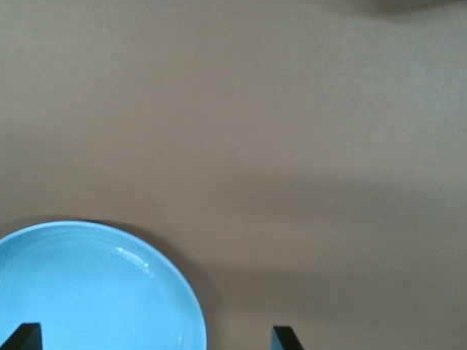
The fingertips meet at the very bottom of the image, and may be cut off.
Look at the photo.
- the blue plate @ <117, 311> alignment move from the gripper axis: Left 4.4cm, down 5.5cm
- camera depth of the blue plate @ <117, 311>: 31.9cm
